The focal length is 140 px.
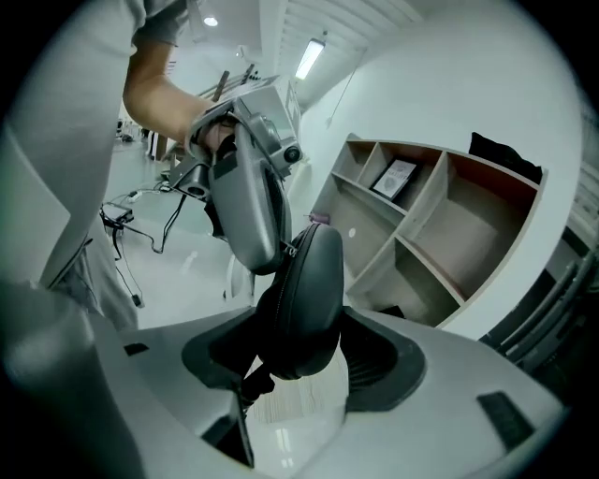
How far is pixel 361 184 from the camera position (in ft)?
1.917

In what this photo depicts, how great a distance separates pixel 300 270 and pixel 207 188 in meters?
0.117

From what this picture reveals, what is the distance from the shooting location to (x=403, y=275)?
42.4cm

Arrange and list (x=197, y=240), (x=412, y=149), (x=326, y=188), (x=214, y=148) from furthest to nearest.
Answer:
(x=197, y=240) → (x=326, y=188) → (x=412, y=149) → (x=214, y=148)

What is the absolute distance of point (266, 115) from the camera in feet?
0.327

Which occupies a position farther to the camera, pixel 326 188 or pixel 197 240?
pixel 197 240

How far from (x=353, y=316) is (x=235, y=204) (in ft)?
0.352

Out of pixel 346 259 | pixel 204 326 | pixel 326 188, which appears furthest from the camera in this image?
pixel 326 188

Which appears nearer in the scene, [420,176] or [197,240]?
[420,176]

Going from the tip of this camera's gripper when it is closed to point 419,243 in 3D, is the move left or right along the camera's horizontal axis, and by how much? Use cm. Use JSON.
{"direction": "right", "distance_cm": 40.0}

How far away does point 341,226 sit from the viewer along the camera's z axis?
825 millimetres

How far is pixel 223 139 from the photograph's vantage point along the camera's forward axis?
0.094 metres

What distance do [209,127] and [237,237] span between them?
0.315 feet

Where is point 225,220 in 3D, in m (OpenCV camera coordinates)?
(-0.045, -0.012, 0.078)

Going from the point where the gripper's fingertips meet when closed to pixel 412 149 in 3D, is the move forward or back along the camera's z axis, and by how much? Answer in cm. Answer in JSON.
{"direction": "forward", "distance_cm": 25.1}

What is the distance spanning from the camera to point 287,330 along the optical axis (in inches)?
3.11

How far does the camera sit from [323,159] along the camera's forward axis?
4.196 feet

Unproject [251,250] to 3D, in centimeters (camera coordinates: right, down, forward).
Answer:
(-2.8, 0.6, 7.6)

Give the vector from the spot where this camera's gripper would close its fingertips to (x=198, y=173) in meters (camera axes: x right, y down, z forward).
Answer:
(-0.087, -0.114, 0.001)

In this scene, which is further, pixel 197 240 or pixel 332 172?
pixel 197 240

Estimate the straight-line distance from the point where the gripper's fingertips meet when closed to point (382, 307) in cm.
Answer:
51.5

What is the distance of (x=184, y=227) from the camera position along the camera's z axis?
1.036 metres

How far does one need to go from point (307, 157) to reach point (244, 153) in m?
1.563

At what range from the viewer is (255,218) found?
0.247ft

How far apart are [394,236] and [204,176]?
0.443 meters

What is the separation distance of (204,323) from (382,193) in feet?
2.164

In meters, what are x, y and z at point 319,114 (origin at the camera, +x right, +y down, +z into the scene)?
(0.292, -1.973, 1.787)
